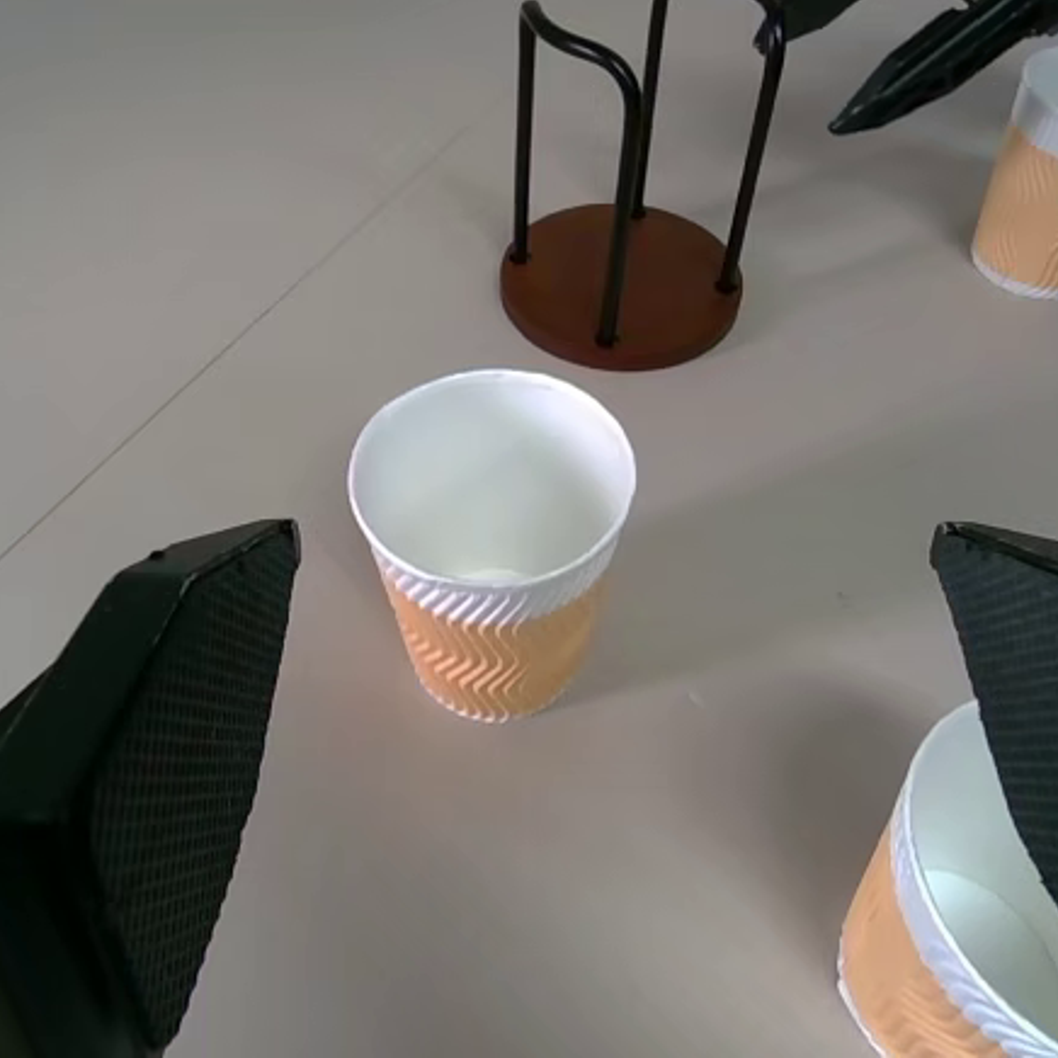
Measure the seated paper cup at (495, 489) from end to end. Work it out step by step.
Actual span ≈ 9.0 cm
Edge pixels: (452, 377), (569, 680)
Apparent span = √((569 - 452)² + (680 - 377)²) = 325 px
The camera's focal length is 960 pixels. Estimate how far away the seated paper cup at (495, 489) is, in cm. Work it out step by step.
Depth = focal length × actual span / apparent span = 960 × 9.0 / 325 = 26.6 cm
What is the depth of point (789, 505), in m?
0.340
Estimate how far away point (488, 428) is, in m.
0.269
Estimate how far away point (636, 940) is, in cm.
25.0
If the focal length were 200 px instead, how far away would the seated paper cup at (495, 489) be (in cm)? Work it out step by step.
Depth = focal length × actual span / apparent span = 200 × 9.0 / 325 = 5.5 cm
